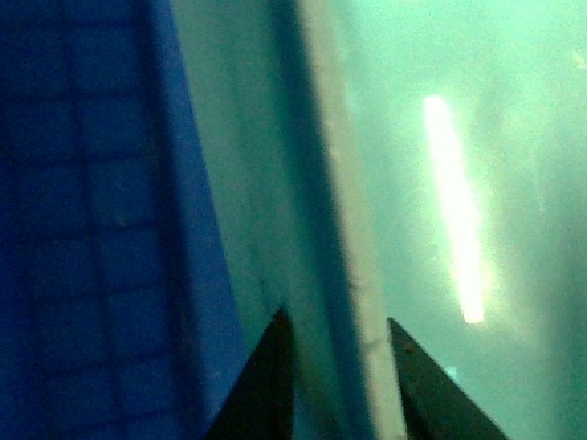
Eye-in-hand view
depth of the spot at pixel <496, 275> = 18 centimeters
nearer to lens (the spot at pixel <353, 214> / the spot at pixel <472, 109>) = the spot at pixel <353, 214>
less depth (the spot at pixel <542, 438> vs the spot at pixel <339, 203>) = the spot at pixel <339, 203>
